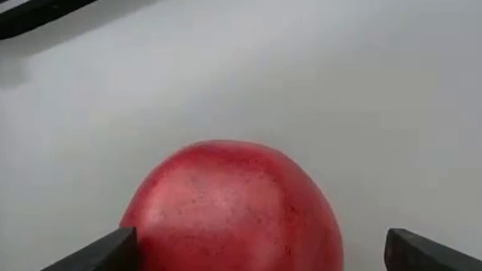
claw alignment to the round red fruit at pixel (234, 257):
0.008 m left, 0.000 m down
